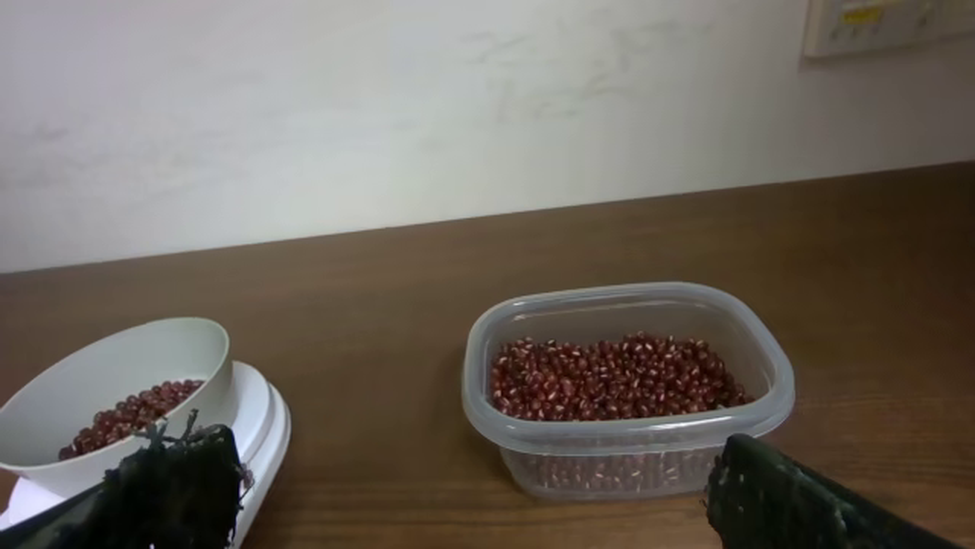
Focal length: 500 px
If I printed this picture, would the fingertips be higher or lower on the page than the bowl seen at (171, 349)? In the picture, the fingertips appear lower than the bowl seen at (171, 349).
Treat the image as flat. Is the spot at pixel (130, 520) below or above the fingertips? In the image, the spot at pixel (130, 520) is below the fingertips.
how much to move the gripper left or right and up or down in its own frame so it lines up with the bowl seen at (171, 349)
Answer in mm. The alignment correction needed for the bowl seen at (171, 349) in the tool frame is 212 mm to the left and 114 mm down.
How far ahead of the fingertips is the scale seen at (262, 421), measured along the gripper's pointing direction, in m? In the pointing direction, the distance still to close between the jaws and the scale seen at (262, 421) is 0.167 m.
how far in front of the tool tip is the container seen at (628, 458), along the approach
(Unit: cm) The approach-axis offset between the TCP and the container seen at (628, 458) is 10.4 cm.
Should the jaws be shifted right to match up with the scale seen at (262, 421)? No
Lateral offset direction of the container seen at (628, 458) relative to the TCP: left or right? Horizontally, the container seen at (628, 458) is offset from the gripper to the right.
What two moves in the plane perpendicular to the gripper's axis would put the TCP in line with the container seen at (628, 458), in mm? The sideways and vertical offset from the gripper's axis to the container seen at (628, 458) is 68 mm to the right and 105 mm down.
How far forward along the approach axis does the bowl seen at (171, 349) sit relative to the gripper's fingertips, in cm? The forward offset of the bowl seen at (171, 349) from the gripper's fingertips along the approach axis is 20.7 cm.
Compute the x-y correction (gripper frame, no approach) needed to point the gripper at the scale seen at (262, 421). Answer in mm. Aligning the claw with the scale seen at (262, 421) in the tool frame takes 138 mm to the left and 139 mm down.
